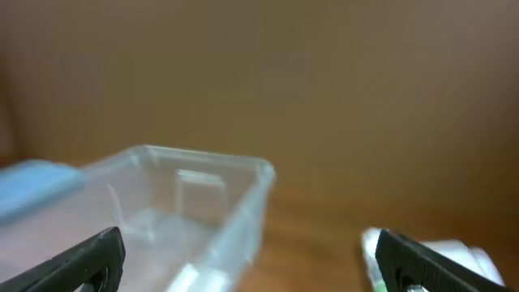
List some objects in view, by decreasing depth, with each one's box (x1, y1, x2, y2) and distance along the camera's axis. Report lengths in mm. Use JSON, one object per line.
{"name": "clear plastic container", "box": [0, 146, 275, 292], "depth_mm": 500}
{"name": "white and green package", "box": [362, 228, 504, 292], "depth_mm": 373}

